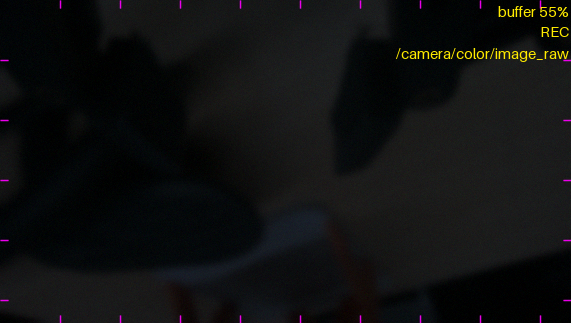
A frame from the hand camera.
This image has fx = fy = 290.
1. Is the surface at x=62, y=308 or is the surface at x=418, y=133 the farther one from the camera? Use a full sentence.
Looking at the surface at x=62, y=308 and the surface at x=418, y=133, the one further back is the surface at x=62, y=308.
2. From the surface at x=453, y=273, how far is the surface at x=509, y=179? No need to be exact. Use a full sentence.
As the crow flies, the surface at x=453, y=273 to the surface at x=509, y=179 is 23 centimeters.
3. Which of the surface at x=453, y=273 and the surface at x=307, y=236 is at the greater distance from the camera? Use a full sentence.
Between the surface at x=453, y=273 and the surface at x=307, y=236, the more distant from the lens is the surface at x=453, y=273.
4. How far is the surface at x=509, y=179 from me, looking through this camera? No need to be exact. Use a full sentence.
Measured from the camera, the surface at x=509, y=179 is 29 centimeters away.
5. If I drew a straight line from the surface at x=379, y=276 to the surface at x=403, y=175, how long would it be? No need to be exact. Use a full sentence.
The straight-line distance between the surface at x=379, y=276 and the surface at x=403, y=175 is 22 centimeters.
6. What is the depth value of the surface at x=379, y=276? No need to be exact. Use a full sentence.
The surface at x=379, y=276 appears at a camera distance of 43 centimeters.
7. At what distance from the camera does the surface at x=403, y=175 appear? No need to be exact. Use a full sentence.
The distance from the camera to the surface at x=403, y=175 is 28 centimeters.
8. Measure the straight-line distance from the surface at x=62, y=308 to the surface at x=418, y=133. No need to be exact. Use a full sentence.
The surface at x=62, y=308 and the surface at x=418, y=133 sit about 58 centimeters from each other.
